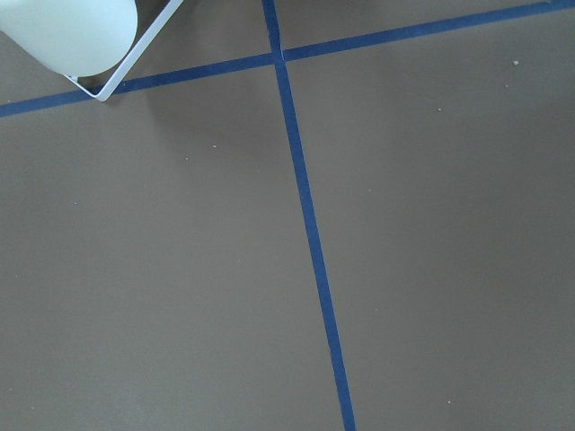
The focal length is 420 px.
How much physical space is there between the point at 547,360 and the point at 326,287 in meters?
0.202

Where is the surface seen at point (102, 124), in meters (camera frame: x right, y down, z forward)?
(-0.155, -0.079, 0.350)

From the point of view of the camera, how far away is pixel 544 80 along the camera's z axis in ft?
1.157

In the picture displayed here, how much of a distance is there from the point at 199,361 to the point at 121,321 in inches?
2.94

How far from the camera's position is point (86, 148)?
0.350 meters

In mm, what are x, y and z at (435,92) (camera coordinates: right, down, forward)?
(124, -106, 352)

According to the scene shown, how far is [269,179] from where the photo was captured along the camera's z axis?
1.158 feet

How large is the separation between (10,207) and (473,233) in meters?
0.392

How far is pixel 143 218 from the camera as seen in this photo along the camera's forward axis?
0.352 meters

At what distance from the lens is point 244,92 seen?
351 millimetres

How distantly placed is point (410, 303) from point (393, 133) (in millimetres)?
145

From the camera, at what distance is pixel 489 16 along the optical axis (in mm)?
351

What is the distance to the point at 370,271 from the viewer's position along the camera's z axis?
356 mm

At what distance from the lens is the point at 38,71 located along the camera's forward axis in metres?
0.348

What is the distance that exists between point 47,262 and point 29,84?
15.0cm

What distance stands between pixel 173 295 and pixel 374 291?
0.170 metres

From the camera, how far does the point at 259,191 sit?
0.353 metres

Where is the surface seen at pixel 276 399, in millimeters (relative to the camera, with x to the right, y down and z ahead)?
(-10, 155, 358)
